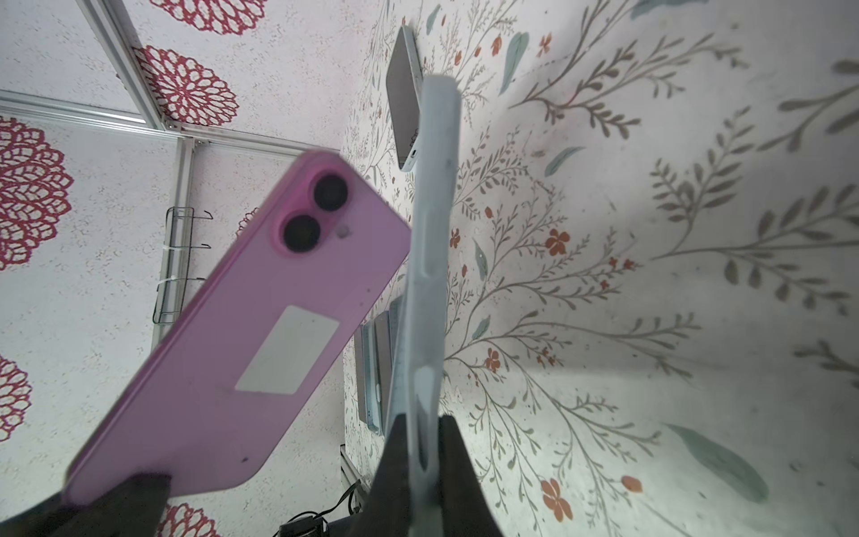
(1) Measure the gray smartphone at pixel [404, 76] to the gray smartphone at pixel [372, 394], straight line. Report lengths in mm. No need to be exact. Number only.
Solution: 407
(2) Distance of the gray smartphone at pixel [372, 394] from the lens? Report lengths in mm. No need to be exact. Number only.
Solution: 458
